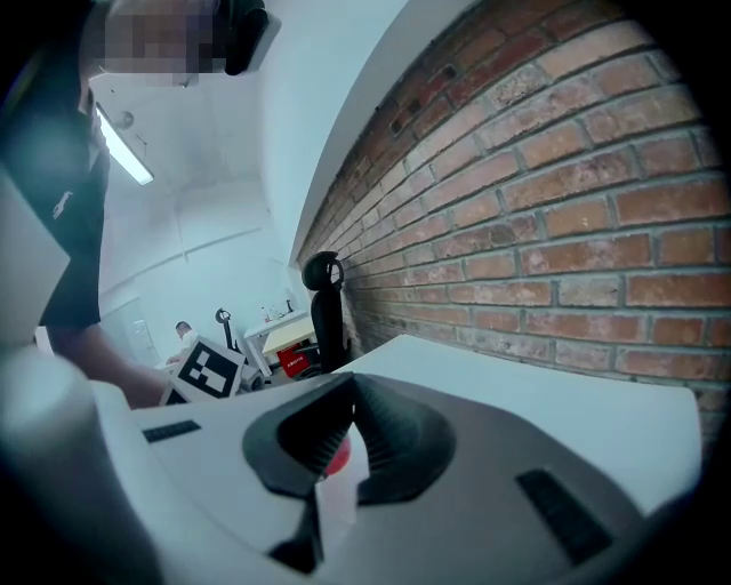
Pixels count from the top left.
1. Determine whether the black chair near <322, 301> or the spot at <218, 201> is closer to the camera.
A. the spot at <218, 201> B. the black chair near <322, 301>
B
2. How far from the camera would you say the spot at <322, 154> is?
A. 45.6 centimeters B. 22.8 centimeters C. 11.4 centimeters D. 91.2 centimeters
A
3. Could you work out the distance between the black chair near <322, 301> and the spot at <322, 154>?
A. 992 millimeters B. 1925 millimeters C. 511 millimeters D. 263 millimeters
C
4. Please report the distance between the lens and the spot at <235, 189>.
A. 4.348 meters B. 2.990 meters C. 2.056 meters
C
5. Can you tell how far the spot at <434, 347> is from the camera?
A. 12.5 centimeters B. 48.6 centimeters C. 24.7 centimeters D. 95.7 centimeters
B
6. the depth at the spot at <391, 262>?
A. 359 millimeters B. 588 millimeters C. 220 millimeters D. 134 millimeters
B
